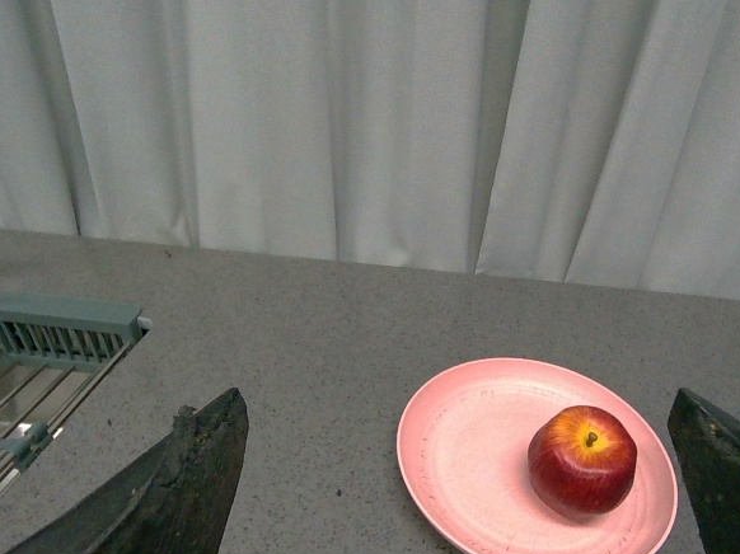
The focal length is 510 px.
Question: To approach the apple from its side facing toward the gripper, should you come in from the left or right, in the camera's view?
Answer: left

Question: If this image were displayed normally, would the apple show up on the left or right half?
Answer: right

